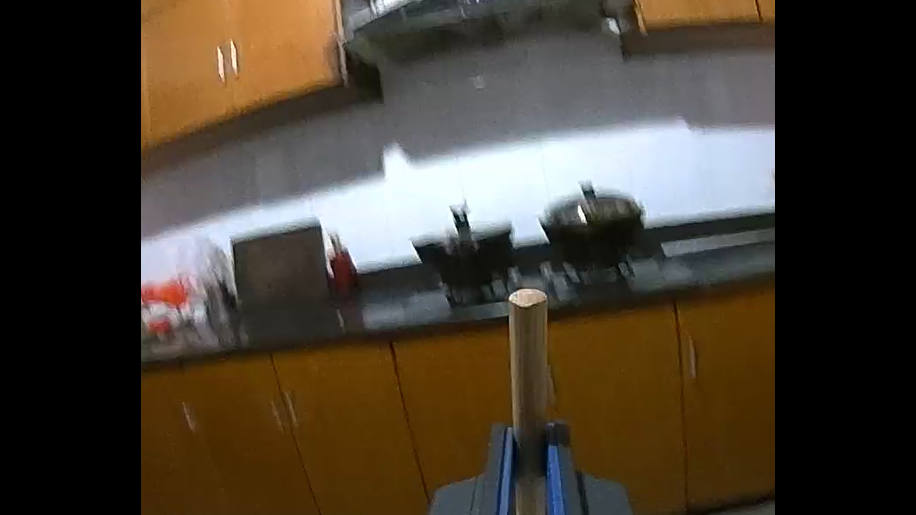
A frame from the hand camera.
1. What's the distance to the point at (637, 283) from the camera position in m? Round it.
approx. 1.4 m
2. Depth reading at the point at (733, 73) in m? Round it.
approx. 1.7 m
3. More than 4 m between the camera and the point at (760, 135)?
no
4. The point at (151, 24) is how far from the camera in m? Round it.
approx. 1.7 m
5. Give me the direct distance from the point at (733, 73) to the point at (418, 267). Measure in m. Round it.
approx. 1.4 m
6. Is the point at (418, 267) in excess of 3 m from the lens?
no
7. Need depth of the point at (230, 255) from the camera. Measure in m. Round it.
approx. 2.1 m
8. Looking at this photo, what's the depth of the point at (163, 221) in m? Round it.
approx. 2.2 m
